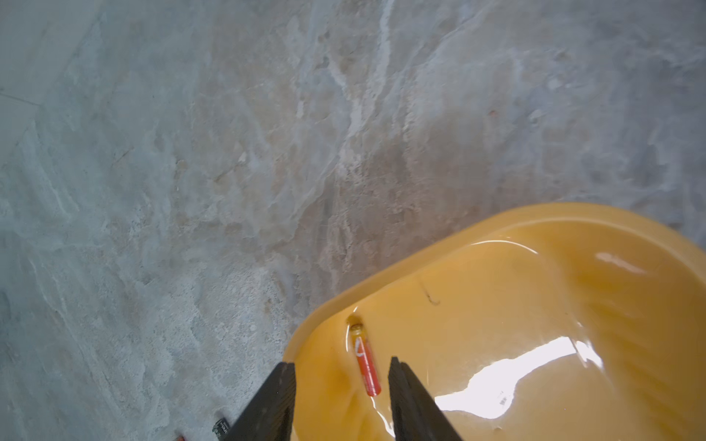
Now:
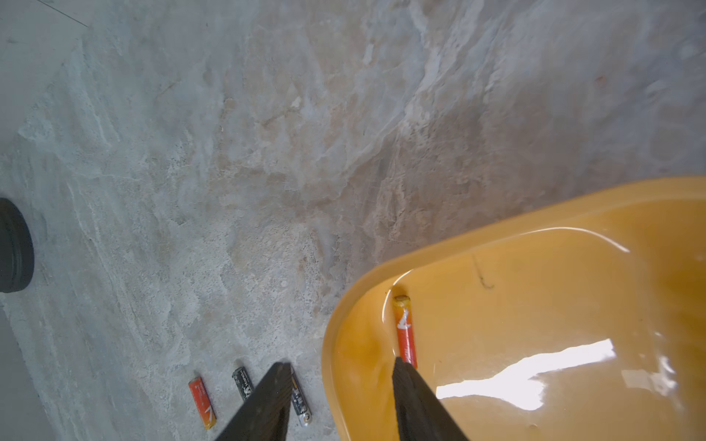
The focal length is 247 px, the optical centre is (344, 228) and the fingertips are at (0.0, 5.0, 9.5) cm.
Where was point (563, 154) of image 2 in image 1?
[476, 178]
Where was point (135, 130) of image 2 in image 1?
[94, 198]
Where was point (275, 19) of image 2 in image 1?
[214, 86]
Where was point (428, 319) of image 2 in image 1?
[387, 342]
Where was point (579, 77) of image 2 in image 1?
[476, 112]
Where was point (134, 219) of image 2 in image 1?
[100, 285]
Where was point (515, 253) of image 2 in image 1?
[452, 270]
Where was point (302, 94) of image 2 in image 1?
[247, 150]
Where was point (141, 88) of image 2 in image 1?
[96, 159]
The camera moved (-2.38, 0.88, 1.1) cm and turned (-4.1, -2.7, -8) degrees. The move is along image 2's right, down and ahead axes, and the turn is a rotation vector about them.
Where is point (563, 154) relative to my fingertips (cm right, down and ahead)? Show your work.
Same point in image 1: (476, 178)
Lens distortion: small
Without the rotation = (476, 178) rotated by (4.1, 2.7, 8) degrees = (501, 178)
Shift in x = 501 - 563 = -62 px
Pixels from centre = 501 - 344 = 157 px
Depth = (focal length · move right - pixels from centre · move ahead) / shift = (247 · (-2.38) - 157 · 1.1) / (-62) = (-587.86 - 172.7) / (-62) = -760.56 / (-62) = 12.3 cm
Right of the camera ≈ 10.9 cm
Down from the camera ≈ -3.5 cm
Offset = (right, down, depth) - fingertips = (10.9, -3.5, 12.3) - (0.0, 5.0, 9.5) = (10.9, -8.5, 2.8) cm
Would closing now pinch that exact spot? no
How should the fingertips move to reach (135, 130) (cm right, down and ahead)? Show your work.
Same point in image 1: (94, 198)
Lens distortion: small, but non-square pixels can throw off triangulation
Depth ≈ 21.3 cm
Right of the camera ≈ -18.0 cm
Down from the camera ≈ -8.0 cm
Offset = (right, down, depth) - fingertips = (-18.0, -8.0, 21.3) - (0.0, 5.0, 9.5) = (-18.0, -13.0, 11.8) cm
Would closing now pinch that exact spot? no
